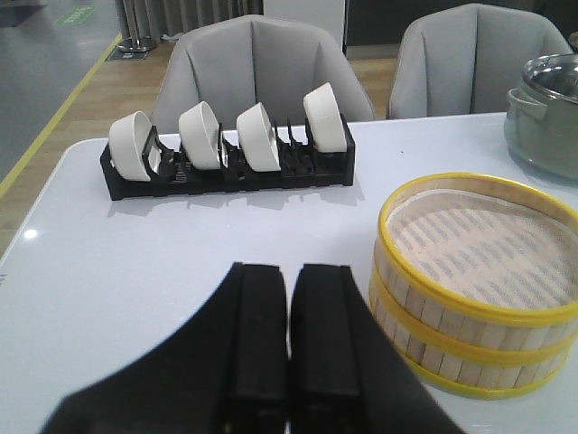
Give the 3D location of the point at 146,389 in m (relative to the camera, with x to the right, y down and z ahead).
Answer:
(-0.021, 0.029, 0.066)

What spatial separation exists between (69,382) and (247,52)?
75.4cm

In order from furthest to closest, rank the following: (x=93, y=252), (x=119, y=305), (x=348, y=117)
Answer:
1. (x=348, y=117)
2. (x=93, y=252)
3. (x=119, y=305)

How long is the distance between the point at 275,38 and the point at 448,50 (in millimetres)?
408

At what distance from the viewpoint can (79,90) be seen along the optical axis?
309.2 cm

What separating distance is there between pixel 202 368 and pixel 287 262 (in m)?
0.534

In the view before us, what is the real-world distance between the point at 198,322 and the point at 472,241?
0.465 metres

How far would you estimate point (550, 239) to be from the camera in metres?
0.481

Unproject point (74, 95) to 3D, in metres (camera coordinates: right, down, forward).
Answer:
(-1.461, -0.689, 3.032)

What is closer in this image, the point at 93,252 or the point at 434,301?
the point at 434,301

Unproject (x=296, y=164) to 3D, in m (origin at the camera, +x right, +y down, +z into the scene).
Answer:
(0.012, -0.056, 0.756)

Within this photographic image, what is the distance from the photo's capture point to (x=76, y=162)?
81.7cm

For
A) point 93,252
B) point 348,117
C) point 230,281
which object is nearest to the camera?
point 230,281

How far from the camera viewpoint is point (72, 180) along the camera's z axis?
77.1 cm

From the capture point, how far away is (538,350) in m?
0.404

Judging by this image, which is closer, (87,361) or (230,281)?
(230,281)

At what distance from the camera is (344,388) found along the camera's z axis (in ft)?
0.237

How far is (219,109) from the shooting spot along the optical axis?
100.1cm

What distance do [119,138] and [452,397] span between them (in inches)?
22.23

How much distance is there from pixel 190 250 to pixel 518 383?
0.423 metres

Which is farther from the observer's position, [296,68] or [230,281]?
[296,68]

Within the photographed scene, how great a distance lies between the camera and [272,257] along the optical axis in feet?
2.010

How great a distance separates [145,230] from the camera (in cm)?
66.1
